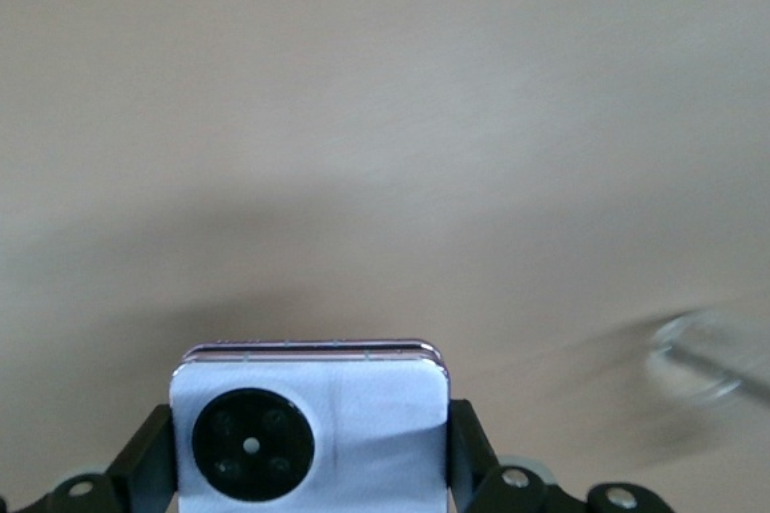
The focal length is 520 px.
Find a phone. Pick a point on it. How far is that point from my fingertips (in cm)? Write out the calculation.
Where the fingertips would meet: at (313, 416), depth ~ 16.4 cm
Phone: at (310, 443), depth ~ 13.0 cm
Forward = object depth - fingertip depth = 13.0 - 16.4 = -3.4 cm
Right of the fingertips ~ 0.1 cm
Down from the fingertips ~ -0.5 cm
Straight-line distance = sqrt(forward**2 + right**2 + down**2) = sqrt((-3.4)**2 + 0.1**2 + (-0.5)**2) = 3.4 cm
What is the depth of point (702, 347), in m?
0.345
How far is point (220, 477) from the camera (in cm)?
13.1
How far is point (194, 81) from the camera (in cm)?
31.7
